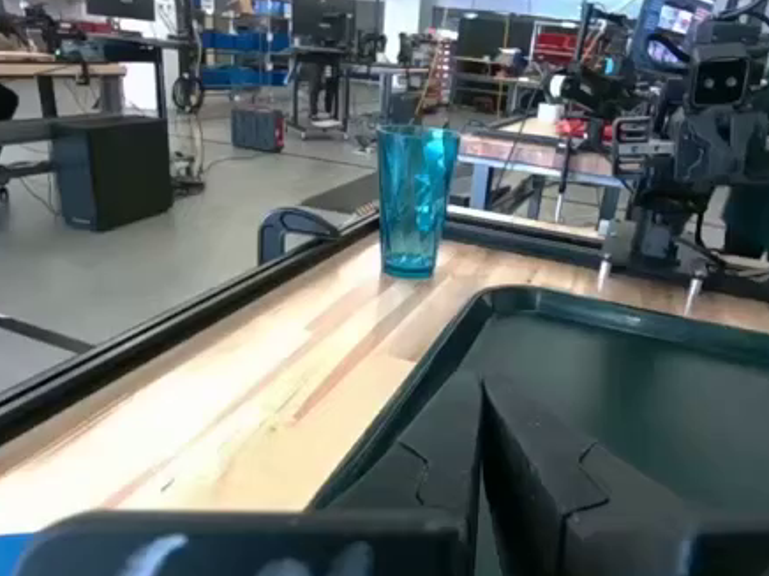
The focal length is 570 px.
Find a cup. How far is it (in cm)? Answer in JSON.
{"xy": [418, 150], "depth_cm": 58.1}
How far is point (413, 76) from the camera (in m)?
4.950
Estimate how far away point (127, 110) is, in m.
3.731
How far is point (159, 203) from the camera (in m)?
3.483
